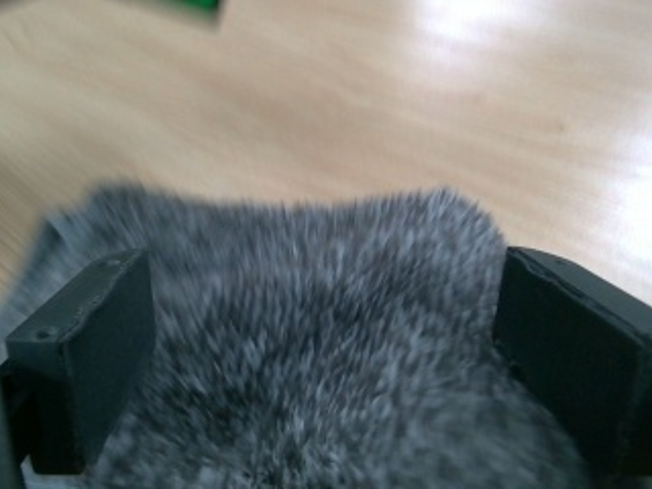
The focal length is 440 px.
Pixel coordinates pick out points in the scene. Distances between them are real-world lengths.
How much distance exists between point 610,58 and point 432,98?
107mm

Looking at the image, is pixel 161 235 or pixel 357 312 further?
pixel 161 235

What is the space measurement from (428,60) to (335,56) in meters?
0.05

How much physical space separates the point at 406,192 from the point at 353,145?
38 mm

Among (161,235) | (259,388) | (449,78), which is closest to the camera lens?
(259,388)

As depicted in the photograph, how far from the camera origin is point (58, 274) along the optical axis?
16.1 cm

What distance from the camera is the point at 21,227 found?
7.07 inches

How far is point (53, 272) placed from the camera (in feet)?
0.53

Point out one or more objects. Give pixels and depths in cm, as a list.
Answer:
- cloth (316,306): 13.4 cm

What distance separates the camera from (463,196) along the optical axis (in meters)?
0.18

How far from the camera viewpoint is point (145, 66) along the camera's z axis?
10.34 inches

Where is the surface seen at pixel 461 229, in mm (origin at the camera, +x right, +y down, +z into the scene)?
(48, -5, 164)

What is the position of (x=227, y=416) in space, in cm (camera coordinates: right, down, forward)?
(-2.5, 4.4, 11.1)

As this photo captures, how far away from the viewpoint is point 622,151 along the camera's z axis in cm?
20.5

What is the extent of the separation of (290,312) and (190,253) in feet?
0.17

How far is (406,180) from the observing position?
0.20m

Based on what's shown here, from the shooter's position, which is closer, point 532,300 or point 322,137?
point 532,300

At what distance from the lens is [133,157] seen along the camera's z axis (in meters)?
0.21
